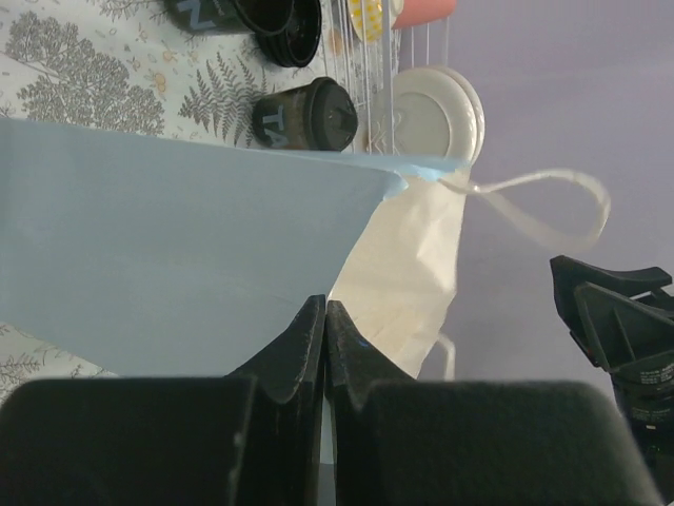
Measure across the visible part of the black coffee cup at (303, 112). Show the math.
Actual size ≈ 12.2 cm
Edge pixels: (253, 111), (356, 115)
Size in pixels = sqrt((356 - 253)^2 + (115 - 111)^2) = 103 px
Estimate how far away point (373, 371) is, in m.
0.082
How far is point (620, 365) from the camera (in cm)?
35.0
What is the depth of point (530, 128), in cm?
76.7
